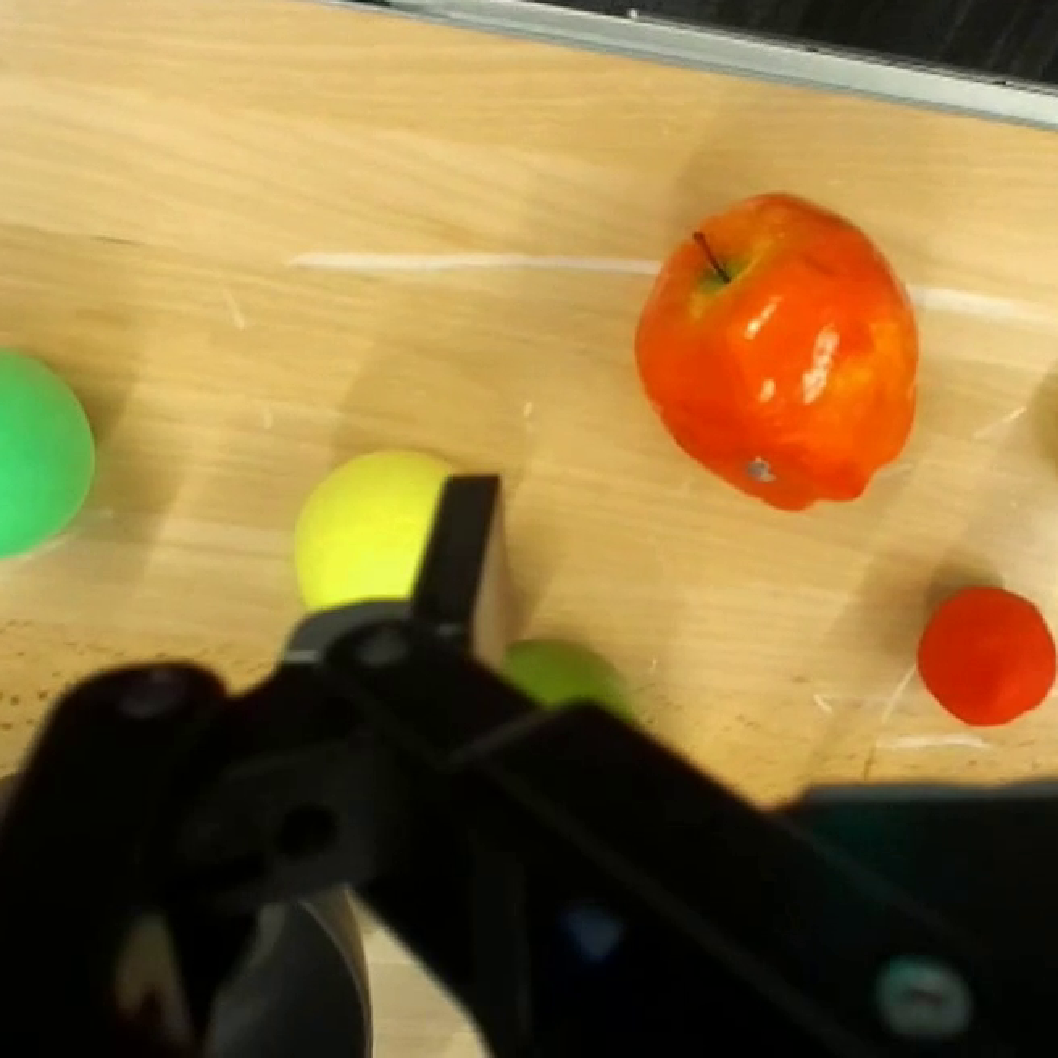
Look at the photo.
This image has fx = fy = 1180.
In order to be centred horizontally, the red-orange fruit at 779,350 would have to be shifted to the left.
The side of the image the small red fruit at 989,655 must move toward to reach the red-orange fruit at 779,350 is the left.
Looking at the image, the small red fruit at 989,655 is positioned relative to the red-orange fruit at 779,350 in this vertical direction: down.
